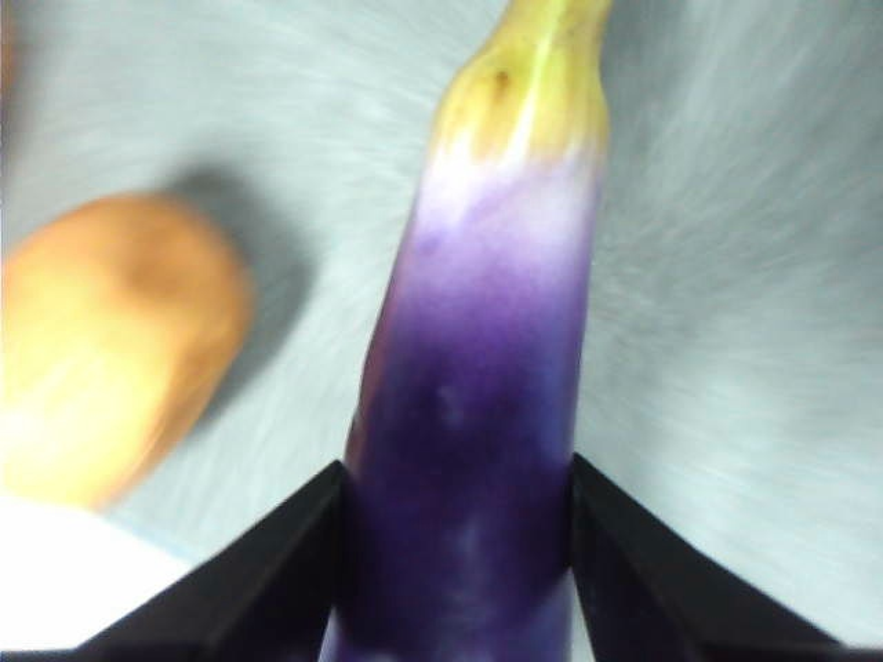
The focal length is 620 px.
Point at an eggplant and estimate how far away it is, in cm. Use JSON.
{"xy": [476, 415], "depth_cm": 9.5}
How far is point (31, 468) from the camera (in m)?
0.145
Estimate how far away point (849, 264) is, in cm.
15.4
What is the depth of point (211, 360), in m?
0.152
